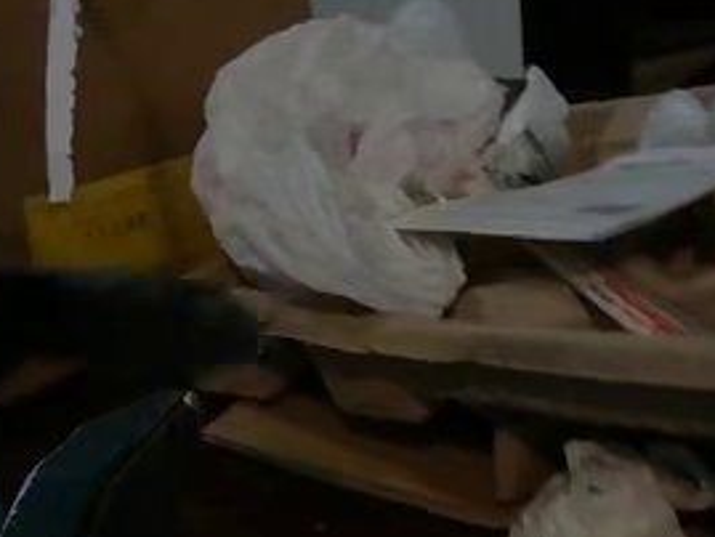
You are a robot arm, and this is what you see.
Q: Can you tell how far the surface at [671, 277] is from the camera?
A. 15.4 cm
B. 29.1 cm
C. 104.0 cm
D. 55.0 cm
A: B. 29.1 cm
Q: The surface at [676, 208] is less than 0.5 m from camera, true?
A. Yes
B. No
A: A. Yes
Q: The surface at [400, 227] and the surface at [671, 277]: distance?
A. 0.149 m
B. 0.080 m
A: B. 0.080 m
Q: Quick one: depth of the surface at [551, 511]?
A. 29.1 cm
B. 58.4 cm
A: A. 29.1 cm
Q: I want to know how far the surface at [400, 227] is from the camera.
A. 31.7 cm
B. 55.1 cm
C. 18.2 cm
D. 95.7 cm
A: A. 31.7 cm
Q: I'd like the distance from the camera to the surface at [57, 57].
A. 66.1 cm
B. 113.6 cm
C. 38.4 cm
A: C. 38.4 cm
